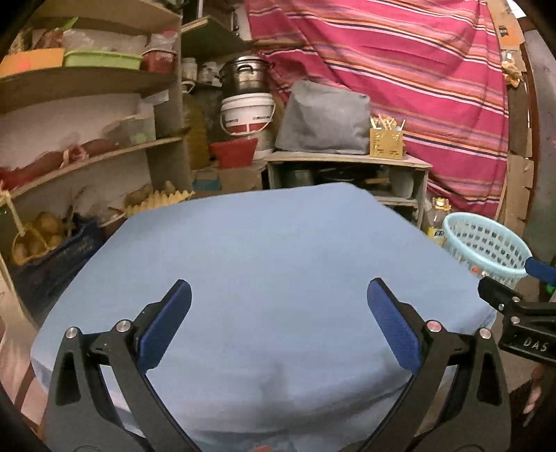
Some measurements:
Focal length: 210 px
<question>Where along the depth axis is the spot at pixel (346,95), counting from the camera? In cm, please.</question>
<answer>Roughly 83.9 centimeters from the viewpoint.</answer>
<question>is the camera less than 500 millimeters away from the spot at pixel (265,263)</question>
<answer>Yes.</answer>
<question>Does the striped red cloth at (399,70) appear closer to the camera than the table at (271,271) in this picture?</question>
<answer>No.</answer>
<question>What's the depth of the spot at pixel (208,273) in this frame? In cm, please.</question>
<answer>The depth is 31.2 centimeters.</answer>
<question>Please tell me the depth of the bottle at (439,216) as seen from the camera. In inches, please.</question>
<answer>Roughly 39.2 inches.</answer>
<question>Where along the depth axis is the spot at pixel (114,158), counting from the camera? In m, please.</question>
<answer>The spot at pixel (114,158) sits about 0.733 meters away.</answer>
